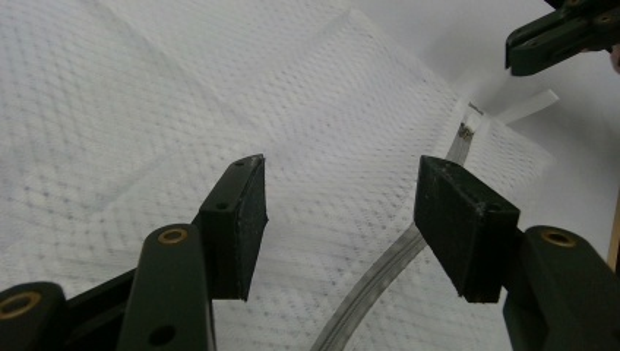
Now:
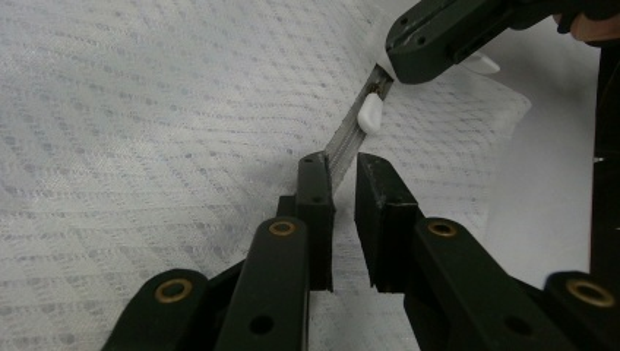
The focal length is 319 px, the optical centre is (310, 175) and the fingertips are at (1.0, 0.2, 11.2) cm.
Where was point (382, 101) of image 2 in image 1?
[468, 144]
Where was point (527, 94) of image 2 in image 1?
[554, 153]
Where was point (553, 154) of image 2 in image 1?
[582, 202]
